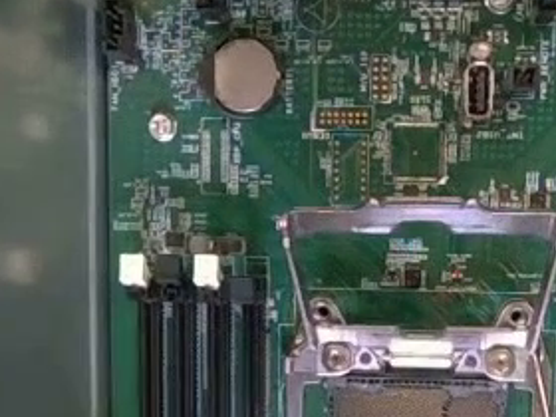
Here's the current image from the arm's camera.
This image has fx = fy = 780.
Question: distance camera the point at column 108, row 298
Use inches.
Answer: 9.2

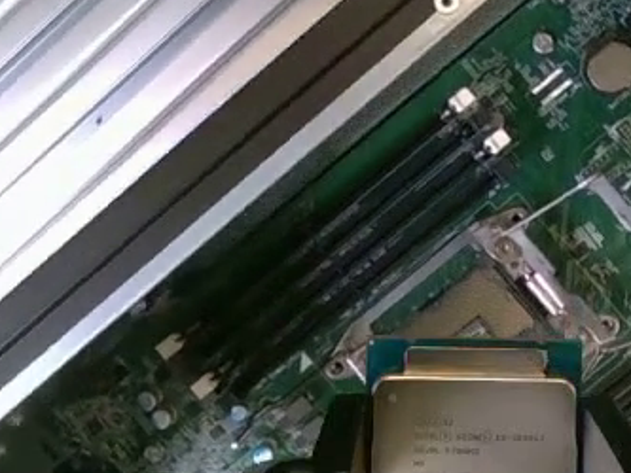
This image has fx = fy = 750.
Question: distance camera the point at column 118, row 35
Use inches.
Answer: 13.1

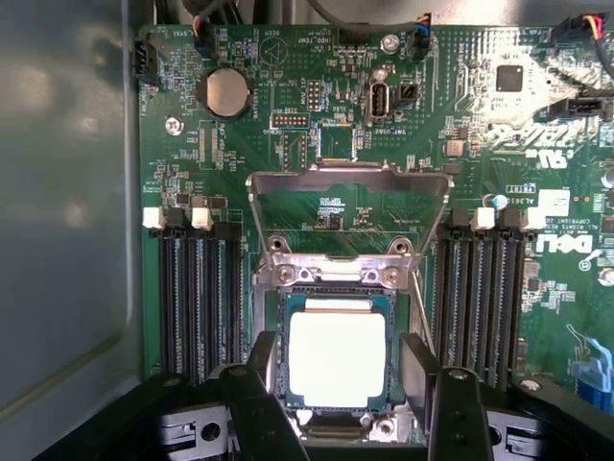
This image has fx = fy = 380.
Question: distance camera the point at column 389, row 276
Use inches.
Answer: 6.5

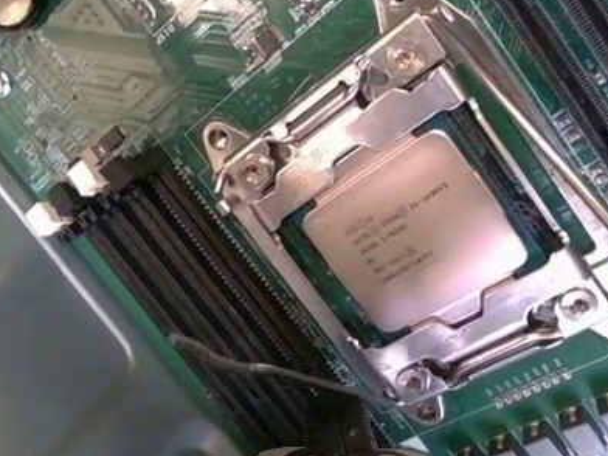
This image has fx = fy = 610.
Question: distance camera the point at column 462, row 321
Use inches.
Answer: 5.9

